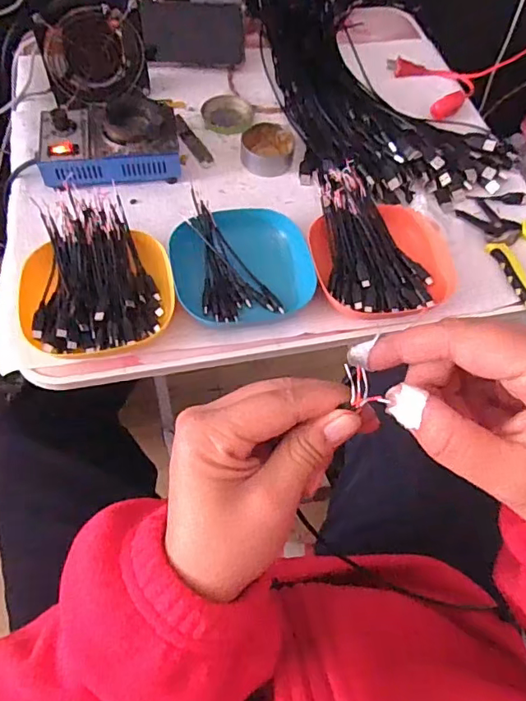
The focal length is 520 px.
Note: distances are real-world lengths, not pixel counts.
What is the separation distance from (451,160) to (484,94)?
0.554m

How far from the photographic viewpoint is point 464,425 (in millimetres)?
207

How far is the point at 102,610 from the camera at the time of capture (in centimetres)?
22.9

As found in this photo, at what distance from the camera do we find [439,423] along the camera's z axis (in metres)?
0.208

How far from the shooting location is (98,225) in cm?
50.9

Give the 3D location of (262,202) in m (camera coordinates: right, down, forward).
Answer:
(0.000, -0.170, 0.595)

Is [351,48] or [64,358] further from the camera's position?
[351,48]

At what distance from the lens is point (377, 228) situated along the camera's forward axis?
0.540 metres

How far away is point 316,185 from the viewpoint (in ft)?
1.982

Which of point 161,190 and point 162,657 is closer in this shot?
point 162,657

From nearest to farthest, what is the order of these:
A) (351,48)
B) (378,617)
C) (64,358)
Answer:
(378,617), (64,358), (351,48)

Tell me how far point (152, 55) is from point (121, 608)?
738mm

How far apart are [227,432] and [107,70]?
0.582m

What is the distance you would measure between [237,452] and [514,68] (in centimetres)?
109.5

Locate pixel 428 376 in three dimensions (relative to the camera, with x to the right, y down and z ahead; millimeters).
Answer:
(73, 11, 228)

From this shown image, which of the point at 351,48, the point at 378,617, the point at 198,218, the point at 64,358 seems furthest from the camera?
the point at 351,48

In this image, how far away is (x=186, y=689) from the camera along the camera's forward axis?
22.0 cm

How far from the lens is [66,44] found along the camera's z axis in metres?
0.596

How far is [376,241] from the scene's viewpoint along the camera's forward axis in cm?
53.1

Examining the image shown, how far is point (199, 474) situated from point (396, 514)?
0.391 m

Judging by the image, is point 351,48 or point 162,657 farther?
point 351,48

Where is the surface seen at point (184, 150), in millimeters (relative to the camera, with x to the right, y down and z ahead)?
(-95, -242, 625)

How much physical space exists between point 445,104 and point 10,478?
0.687 meters
